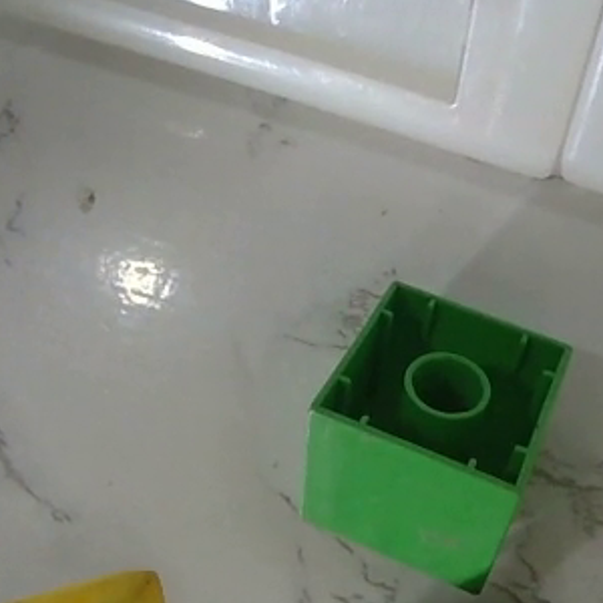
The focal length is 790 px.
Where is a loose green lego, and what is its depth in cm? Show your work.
Location: (439, 433)
Edges: (380, 551), (469, 309)
Span in pixels = √((469 - 380)² + (551 - 309)²) = 258 px
Physical span ≈ 4.0 cm
Distance from the camera = focal length × physical span / span in pixels = 790 × 4.0 / 258 = 12.2 cm
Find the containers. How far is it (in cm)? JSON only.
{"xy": [569, 15], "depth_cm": 9.5}
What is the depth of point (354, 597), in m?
0.137
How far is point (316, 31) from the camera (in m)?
0.111
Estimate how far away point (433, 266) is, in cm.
14.1
